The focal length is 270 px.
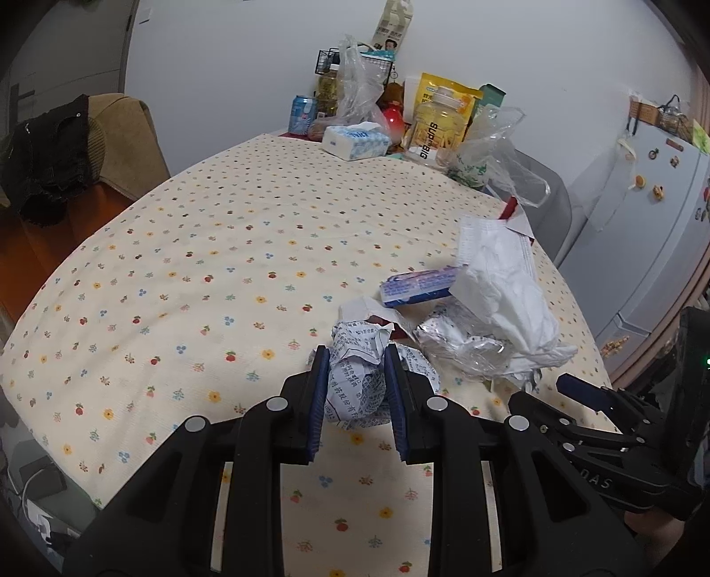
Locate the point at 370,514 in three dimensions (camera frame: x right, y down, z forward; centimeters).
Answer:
(0.9, 12.6, 11.0)

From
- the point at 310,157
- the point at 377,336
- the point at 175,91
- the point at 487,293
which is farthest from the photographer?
the point at 175,91

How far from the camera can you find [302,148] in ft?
1.830

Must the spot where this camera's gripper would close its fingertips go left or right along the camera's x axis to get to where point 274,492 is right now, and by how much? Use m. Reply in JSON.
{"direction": "left", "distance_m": 0.017}

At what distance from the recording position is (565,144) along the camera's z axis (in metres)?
0.826

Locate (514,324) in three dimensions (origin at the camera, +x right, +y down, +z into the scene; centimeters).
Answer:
(10.1, 2.5, 15.0)

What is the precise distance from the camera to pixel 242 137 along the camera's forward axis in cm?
102.6

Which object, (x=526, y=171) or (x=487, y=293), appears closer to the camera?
(x=487, y=293)

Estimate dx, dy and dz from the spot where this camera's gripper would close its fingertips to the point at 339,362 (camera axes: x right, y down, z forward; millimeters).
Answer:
(-6, -1, -16)

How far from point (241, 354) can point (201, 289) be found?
72mm

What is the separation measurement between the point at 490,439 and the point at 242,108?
4.306 ft

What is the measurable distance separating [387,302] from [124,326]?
0.678ft

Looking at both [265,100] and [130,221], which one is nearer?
[130,221]

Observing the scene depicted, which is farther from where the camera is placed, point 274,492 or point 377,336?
point 377,336

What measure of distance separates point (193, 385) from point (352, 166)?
487 millimetres

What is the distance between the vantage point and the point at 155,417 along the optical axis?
4.60 inches

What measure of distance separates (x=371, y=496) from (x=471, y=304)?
0.134 m

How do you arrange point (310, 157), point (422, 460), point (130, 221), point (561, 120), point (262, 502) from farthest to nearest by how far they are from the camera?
point (561, 120) > point (310, 157) > point (130, 221) > point (422, 460) > point (262, 502)

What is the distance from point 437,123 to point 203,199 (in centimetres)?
50.9

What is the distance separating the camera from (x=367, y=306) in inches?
7.74

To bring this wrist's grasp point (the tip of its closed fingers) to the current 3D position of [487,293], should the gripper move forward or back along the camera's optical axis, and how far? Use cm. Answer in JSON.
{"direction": "forward", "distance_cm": 2.2}

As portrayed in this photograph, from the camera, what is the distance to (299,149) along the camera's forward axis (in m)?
0.541

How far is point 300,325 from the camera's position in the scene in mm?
201

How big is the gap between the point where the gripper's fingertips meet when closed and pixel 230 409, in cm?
8.4

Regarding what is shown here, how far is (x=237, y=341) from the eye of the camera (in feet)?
0.574

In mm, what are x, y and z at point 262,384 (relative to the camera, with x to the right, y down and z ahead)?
(-59, 63, 158)

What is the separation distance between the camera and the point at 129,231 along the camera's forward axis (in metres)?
0.221
